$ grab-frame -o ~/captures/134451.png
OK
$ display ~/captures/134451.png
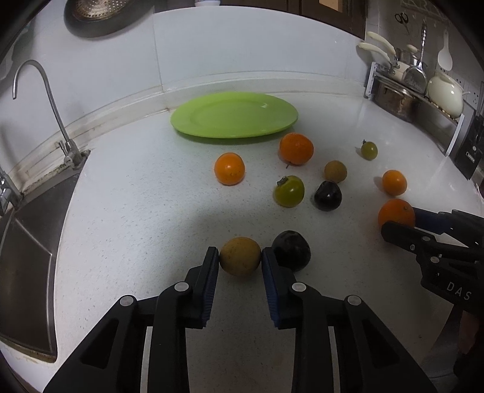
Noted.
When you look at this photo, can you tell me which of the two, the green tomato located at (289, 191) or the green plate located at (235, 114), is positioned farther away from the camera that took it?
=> the green plate
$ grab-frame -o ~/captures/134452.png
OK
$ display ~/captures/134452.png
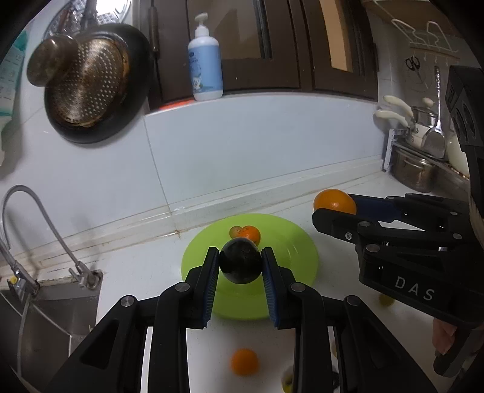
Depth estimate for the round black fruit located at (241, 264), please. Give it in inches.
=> 4.2 inches
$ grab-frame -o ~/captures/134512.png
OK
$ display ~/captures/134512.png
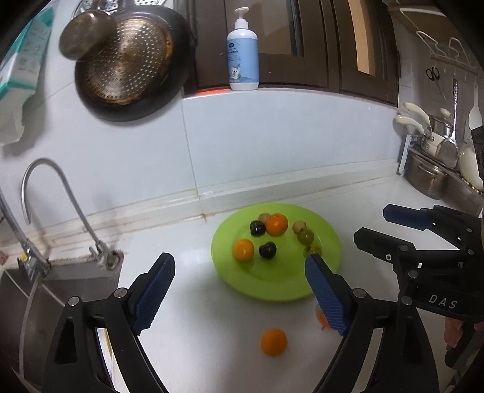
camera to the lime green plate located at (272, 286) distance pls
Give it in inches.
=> 9.4 inches
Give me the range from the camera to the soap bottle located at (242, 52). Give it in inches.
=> 10.0 inches
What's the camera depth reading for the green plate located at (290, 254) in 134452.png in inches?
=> 11.5 inches
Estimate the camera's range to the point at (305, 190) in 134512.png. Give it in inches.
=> 17.3 inches
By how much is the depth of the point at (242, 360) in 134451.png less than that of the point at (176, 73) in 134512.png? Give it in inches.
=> 5.4 inches
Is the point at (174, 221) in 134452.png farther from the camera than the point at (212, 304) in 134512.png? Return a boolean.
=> true
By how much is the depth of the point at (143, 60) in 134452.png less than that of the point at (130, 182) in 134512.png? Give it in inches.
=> 5.3 inches
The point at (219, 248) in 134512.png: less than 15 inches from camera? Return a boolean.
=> true
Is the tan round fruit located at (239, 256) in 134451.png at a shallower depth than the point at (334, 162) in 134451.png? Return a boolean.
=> true
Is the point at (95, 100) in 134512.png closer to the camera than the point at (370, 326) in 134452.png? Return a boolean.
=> false
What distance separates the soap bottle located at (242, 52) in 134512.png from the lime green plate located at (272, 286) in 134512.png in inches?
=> 15.5 inches
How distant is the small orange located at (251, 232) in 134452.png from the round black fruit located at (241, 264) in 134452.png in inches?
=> 7.7 inches
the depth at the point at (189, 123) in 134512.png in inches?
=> 12.0 inches
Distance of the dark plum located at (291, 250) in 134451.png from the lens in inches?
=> 4.6 inches
